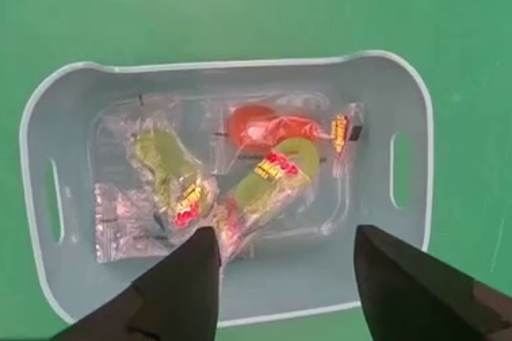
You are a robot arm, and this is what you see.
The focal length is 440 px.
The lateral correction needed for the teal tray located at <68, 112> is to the left.
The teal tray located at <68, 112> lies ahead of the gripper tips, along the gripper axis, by 8 centimeters.
